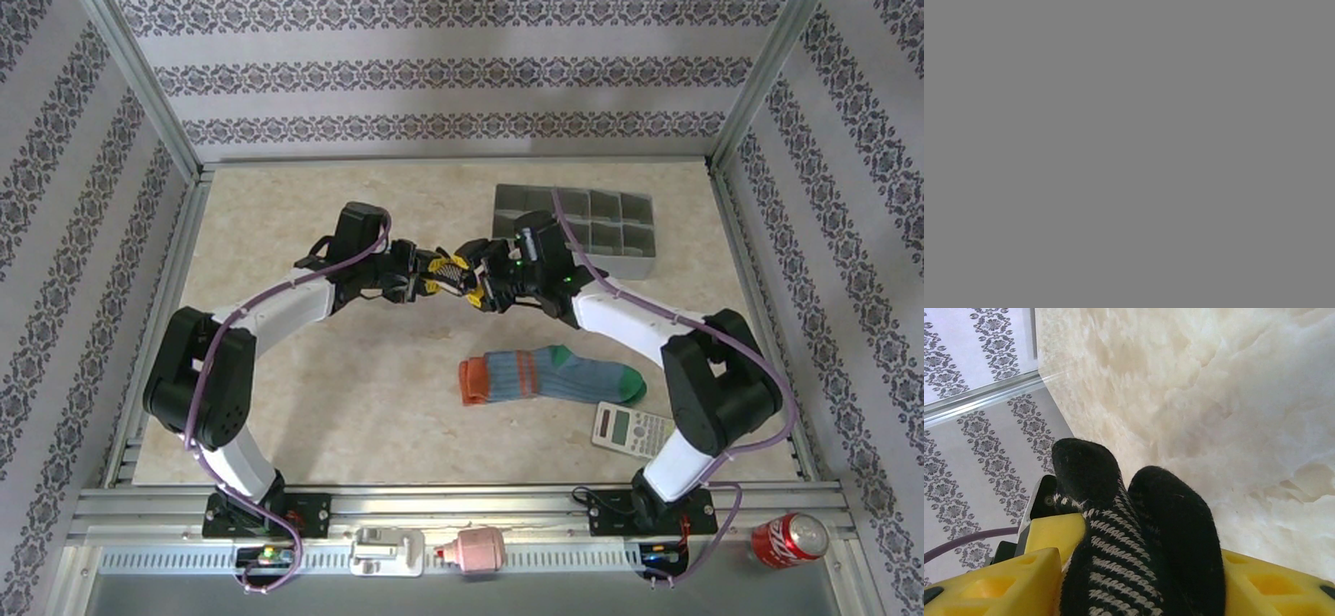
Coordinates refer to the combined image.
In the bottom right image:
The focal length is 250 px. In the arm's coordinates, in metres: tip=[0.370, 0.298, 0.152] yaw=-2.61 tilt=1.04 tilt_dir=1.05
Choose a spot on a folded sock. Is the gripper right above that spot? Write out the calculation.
Folded sock: at (1161, 520)
Spot straight below the gripper: (1333, 419)
Gap right in the picture ≈ -0.002 m
Gap up in the picture ≈ 0.012 m (as if seen from straight overhead; perspective puts the point's pixel below the landing spot)
Picture right, in the arm's axes = (cos(yaw), sin(yaw)) = (cos(-2.61), sin(-2.61)) = (-0.862, -0.507)
Picture up, in the arm's axes = (-sin(yaw), cos(yaw)) = (0.507, -0.862)
Move = gap right × picture right + gap up × picture up = -0.002 × (-0.862, -0.507) + 0.012 × (0.507, -0.862) = (0.008, -0.009) m
Goal = tip + move = (0.370, 0.298) + (0.008, -0.009) = (0.378, 0.289) m
Length of the move = √(0.008² + (-0.009)²) = 0.012 m
Lined up (within 0.02 m)? 0.012 < 0.02, so yes
